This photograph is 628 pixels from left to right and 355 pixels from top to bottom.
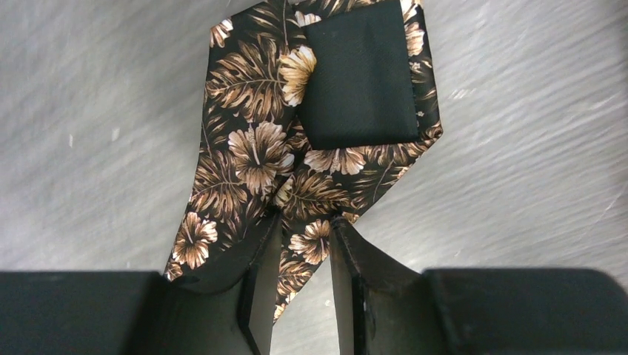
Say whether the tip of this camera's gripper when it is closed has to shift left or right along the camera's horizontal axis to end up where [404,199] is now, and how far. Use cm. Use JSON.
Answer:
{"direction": "right", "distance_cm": 4.6}

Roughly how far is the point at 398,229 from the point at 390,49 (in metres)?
0.082

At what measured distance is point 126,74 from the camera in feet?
0.411

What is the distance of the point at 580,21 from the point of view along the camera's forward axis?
0.356ft

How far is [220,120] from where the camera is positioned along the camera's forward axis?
0.402 feet

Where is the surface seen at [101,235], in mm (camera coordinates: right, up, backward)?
(-107, -28, -163)

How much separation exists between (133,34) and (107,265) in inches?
4.83

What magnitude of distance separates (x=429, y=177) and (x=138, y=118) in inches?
4.98

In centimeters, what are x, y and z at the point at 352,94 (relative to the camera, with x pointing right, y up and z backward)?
(1.6, 3.2, -11.7)

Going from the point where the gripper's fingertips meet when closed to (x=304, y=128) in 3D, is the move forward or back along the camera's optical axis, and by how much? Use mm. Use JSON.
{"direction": "back", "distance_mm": 23}

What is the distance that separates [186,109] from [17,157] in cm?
8.7

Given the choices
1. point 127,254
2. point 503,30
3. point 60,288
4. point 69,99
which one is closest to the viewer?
point 60,288

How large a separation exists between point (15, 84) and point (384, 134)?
15.0 cm

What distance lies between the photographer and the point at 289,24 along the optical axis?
0.110m

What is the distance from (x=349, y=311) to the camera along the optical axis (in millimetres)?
76

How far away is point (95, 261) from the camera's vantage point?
172 millimetres

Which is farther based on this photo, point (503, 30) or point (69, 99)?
point (69, 99)

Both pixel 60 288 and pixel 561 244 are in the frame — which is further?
pixel 561 244

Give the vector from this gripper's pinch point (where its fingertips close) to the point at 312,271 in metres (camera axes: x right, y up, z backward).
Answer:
(0.004, -0.026, -0.007)

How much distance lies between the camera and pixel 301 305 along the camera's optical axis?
0.178 m

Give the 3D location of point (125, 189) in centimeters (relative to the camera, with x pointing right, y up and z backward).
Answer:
(-8.7, -0.4, -15.0)

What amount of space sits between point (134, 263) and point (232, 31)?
132 millimetres

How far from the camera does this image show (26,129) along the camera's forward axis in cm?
13.9

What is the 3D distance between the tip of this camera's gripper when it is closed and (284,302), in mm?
47

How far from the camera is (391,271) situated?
0.080 metres

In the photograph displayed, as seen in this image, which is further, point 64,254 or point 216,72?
point 64,254

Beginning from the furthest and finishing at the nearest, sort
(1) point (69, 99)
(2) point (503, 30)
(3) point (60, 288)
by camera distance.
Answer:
1. (1) point (69, 99)
2. (2) point (503, 30)
3. (3) point (60, 288)
